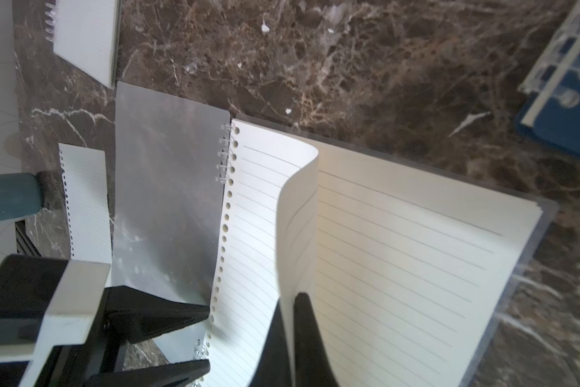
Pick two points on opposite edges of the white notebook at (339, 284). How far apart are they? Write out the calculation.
Actual size ≈ 18.9 cm
Edges: (218, 252), (487, 324)
Size in pixels = √((487 − 218)² + (324 − 252)²) = 278 px
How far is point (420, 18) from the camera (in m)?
0.120
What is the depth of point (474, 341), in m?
0.123
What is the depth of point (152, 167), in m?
0.252
